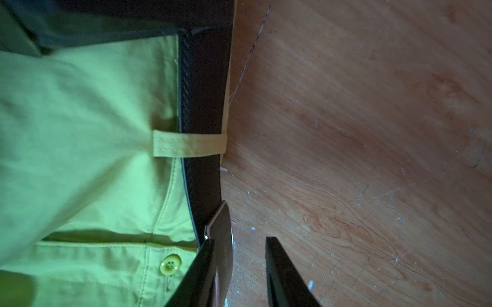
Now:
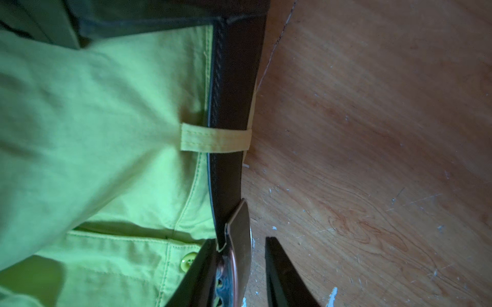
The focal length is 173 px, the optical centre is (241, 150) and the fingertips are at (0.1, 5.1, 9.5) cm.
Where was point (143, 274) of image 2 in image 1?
[121, 280]
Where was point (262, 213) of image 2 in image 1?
[241, 215]
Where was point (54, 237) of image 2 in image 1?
[22, 249]
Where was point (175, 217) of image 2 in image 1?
[153, 221]
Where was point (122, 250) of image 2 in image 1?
[98, 257]
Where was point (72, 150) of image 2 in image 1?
[39, 161]
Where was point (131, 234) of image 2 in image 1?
[107, 241]
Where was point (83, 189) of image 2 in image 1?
[51, 200]
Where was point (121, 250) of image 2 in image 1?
[96, 257]
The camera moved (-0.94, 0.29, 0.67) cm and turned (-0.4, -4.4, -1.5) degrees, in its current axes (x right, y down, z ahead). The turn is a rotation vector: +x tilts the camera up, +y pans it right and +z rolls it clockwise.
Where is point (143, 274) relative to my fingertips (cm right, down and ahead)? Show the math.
In image 1: (121, 280)
Lens distortion: small
With the camera's turn undone = (121, 280) rotated by (0.4, 4.4, 1.5) degrees = (137, 269)
Shift in x = 137 - 143 = -6 px, too small to triangulate
Depth by eye: about 13.5 cm
Right of the camera: about -7.7 cm
Down from the camera: about 9.1 cm
From the fingertips = (right, down, depth) - fingertips = (-7.7, 9.1, 13.5) - (0.1, 5.1, 9.5) = (-7.8, 4.0, 4.0) cm
Would closing now pinch that exact spot? no
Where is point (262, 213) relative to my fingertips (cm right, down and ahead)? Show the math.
In image 1: (241, 215)
Lens distortion: small
With the camera's turn undone = (241, 215) rotated by (0.4, 4.4, 1.5) degrees = (253, 214)
Shift in x = 253 - 262 = -9 px, too small to triangulate
Depth by eye: about 17.8 cm
Right of the camera: about 2.2 cm
Down from the camera: about 6.1 cm
From the fingertips = (right, down, depth) - fingertips = (2.2, 6.1, 17.8) - (0.1, 5.1, 9.5) = (2.1, 1.0, 8.3) cm
Would closing now pinch that exact spot? no
